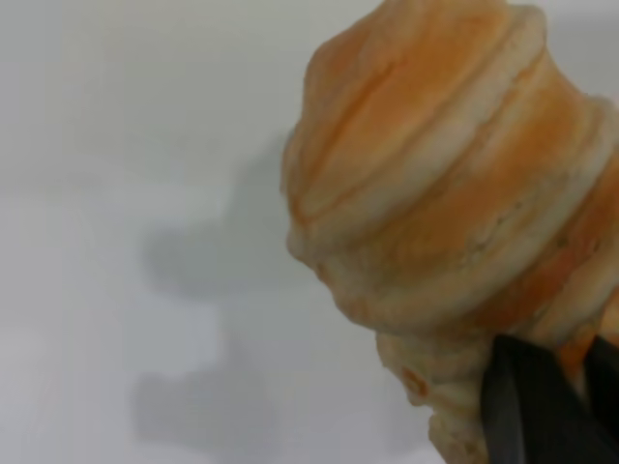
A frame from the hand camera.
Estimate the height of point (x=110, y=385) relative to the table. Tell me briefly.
Its height is 0.000 metres.
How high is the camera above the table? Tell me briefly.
It's 0.262 metres up.
